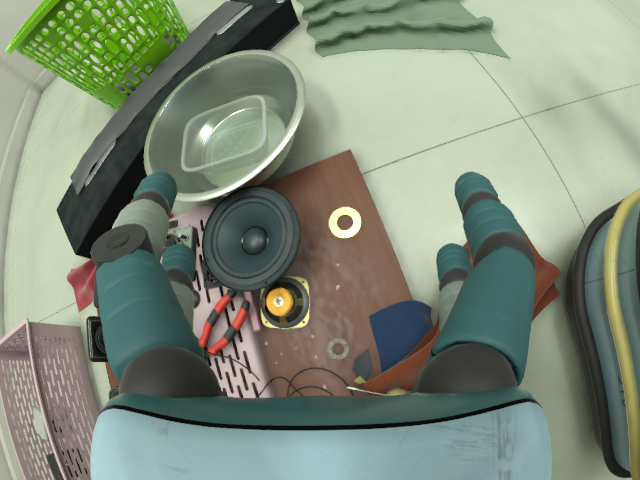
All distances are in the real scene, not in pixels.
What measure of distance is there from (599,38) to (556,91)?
1.203 feet

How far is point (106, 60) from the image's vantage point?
508mm

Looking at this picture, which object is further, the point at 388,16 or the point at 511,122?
the point at 388,16

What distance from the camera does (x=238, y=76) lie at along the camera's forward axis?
54.0 cm

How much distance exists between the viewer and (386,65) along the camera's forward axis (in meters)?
0.54

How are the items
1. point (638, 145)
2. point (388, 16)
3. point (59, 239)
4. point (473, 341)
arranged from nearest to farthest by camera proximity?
point (473, 341) < point (638, 145) < point (388, 16) < point (59, 239)

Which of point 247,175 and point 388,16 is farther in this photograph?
point 388,16

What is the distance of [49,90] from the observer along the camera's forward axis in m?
1.06

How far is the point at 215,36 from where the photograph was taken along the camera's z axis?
578mm

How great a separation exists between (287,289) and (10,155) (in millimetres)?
1571

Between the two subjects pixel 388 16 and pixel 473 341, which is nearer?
pixel 473 341

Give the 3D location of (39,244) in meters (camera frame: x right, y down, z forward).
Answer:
(-0.921, 0.015, 0.699)

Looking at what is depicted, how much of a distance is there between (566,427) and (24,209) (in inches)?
66.54

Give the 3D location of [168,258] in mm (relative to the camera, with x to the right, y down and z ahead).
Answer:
(-68, 8, 125)

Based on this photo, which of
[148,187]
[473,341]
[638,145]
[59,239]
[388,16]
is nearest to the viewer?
[473,341]

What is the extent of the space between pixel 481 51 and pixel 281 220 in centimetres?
55.9

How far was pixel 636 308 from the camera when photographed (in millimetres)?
181

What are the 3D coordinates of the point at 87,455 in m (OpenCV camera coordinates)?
(-0.495, 0.459, 0.395)

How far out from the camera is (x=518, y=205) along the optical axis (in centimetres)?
41.9

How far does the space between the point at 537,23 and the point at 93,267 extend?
1.25 metres

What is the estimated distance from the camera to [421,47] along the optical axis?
53.6 cm

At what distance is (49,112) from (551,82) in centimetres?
187.6

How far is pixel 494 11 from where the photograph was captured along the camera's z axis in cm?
52.9
